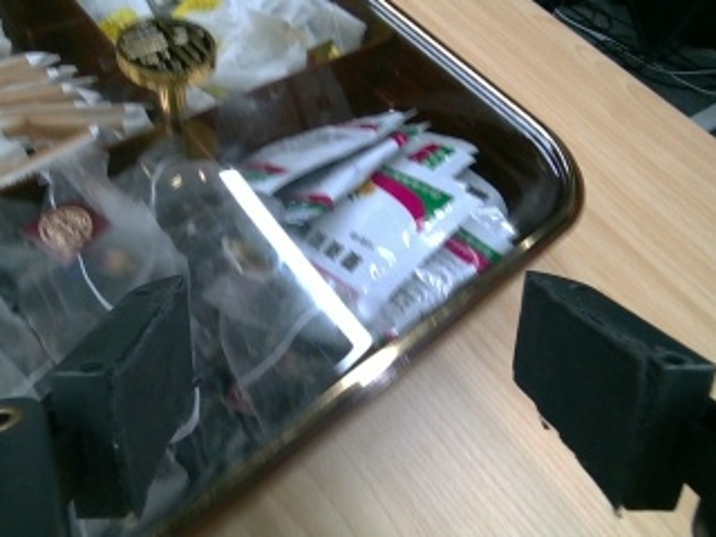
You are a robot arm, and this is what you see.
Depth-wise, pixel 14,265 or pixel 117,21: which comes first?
Pixel 14,265
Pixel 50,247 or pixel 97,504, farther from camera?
Pixel 50,247
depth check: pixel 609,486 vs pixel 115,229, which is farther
Pixel 115,229
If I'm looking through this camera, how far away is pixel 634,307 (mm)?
About 261 millimeters
